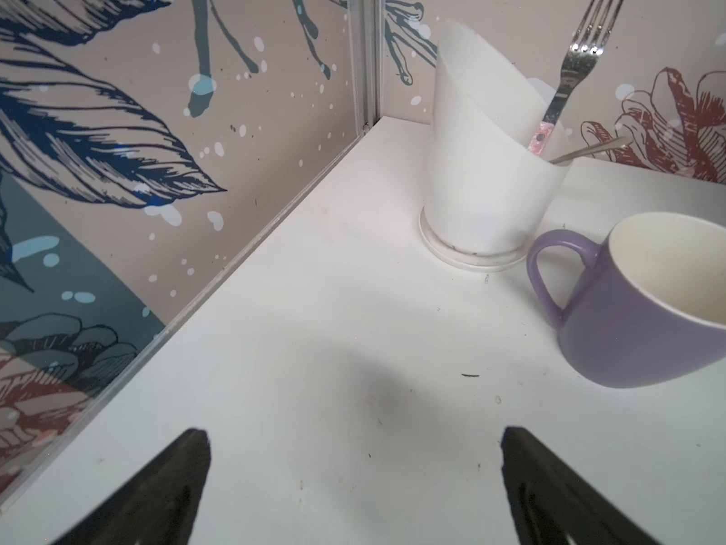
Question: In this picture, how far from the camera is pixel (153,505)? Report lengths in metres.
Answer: 0.070 m

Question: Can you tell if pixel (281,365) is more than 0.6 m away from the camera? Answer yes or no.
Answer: No

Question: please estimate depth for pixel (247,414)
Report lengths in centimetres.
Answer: 24.0 cm

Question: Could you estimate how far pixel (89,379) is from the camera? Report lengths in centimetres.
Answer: 30.2 cm

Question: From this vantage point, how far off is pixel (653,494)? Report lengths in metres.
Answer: 0.198 m

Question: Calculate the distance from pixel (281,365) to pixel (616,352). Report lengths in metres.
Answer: 0.242 m

